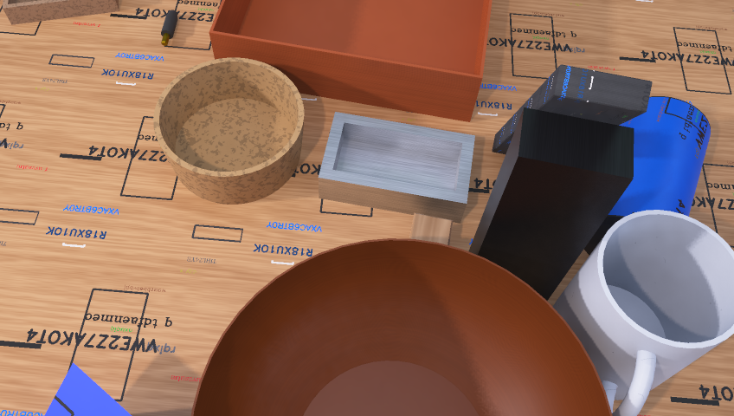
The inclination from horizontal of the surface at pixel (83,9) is 90 deg.
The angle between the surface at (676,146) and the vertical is 81 deg.
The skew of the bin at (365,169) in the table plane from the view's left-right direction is 10 deg.
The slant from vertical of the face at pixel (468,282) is 16 deg.
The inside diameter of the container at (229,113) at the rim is 0.100 m.
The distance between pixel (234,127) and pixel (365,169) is 0.111 m.
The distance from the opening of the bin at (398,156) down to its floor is 0.020 m.
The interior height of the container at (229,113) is 0.040 m.
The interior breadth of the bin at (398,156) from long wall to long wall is 0.043 m.
